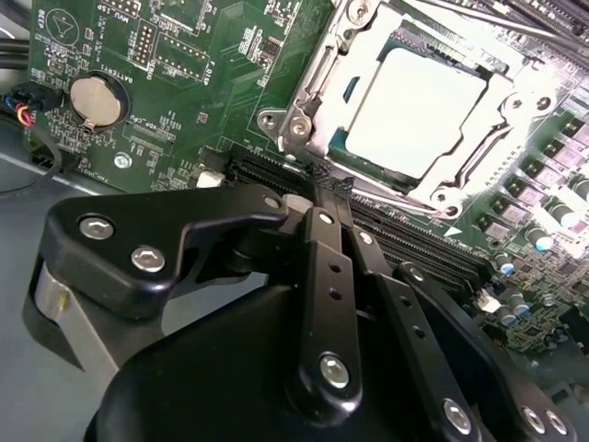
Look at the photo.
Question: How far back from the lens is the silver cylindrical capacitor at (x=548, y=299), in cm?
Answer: 19.4 cm.

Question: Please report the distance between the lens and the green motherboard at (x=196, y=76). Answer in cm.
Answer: 14.4 cm.

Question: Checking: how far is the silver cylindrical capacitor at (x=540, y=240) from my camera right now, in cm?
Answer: 16.7 cm.

